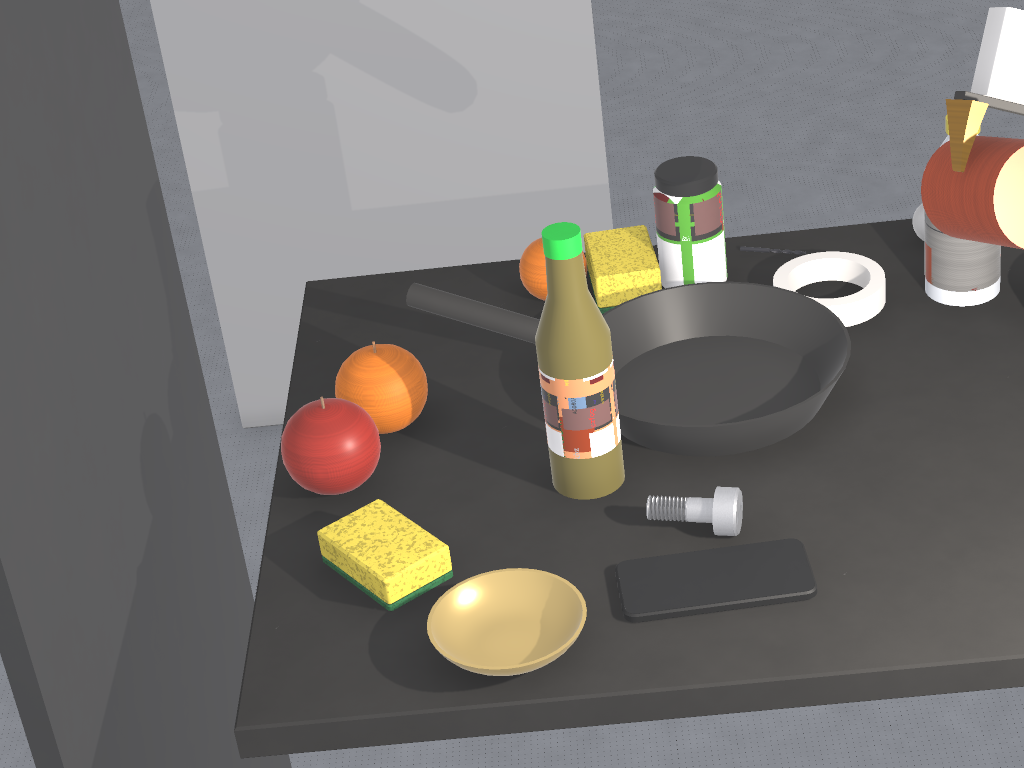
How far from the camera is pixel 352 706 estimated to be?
1470 millimetres

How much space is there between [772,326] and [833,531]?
0.294m

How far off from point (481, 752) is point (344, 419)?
3.829ft

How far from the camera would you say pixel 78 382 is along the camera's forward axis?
5.293ft

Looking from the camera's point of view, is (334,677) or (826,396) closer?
(334,677)

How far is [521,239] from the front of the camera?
130.33 inches

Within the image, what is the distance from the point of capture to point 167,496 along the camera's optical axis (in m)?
1.885

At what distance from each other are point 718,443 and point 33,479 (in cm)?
55.4

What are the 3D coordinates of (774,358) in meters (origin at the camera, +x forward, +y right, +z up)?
(1.802, 0.232, 0.023)

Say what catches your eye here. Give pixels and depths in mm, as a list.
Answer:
- bottle [577, 375]: 1595 mm

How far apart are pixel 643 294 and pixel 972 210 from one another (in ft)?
1.861

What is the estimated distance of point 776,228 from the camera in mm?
3902

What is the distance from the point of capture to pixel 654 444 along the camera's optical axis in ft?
5.565

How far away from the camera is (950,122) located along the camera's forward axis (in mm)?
1385

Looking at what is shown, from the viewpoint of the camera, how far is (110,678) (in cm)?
162.0

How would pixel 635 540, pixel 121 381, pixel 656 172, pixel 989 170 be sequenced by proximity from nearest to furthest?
pixel 989 170
pixel 635 540
pixel 121 381
pixel 656 172

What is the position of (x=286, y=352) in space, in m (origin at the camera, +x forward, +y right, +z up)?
(3.418, -0.379, 0.053)

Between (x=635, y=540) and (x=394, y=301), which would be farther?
(x=394, y=301)
